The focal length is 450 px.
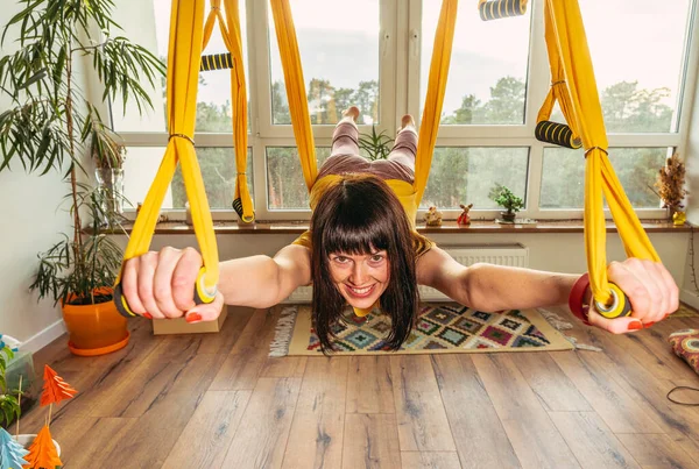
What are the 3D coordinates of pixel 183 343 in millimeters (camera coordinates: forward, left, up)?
(2500, 932, -615)

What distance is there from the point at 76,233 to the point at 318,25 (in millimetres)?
1968

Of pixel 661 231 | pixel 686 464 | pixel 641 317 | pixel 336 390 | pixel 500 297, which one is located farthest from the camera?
pixel 661 231

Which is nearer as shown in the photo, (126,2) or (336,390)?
(336,390)

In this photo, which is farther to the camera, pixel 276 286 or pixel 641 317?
pixel 276 286

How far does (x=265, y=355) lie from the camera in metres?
2.36

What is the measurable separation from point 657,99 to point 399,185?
2455mm

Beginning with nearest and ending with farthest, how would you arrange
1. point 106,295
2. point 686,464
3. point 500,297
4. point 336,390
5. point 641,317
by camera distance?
point 641,317 < point 500,297 < point 686,464 < point 336,390 < point 106,295

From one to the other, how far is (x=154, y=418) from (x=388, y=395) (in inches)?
38.7

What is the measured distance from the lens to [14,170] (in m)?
2.27

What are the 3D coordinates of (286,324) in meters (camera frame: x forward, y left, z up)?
(2.75, 0.39, -0.55)

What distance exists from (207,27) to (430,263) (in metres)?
1.07

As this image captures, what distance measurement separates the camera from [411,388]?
2.03 meters

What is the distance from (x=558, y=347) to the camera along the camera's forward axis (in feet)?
7.88

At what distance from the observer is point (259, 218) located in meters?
3.23

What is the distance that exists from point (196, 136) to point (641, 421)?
2.95 m

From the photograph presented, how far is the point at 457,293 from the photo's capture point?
1.12m

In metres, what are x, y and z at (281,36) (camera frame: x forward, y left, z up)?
(1.64, 0.25, 0.73)

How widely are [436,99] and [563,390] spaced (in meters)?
1.42

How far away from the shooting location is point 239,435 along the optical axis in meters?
1.71

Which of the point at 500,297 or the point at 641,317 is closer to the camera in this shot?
the point at 641,317

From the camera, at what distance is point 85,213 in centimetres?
298

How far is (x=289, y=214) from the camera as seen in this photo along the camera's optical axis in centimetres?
321
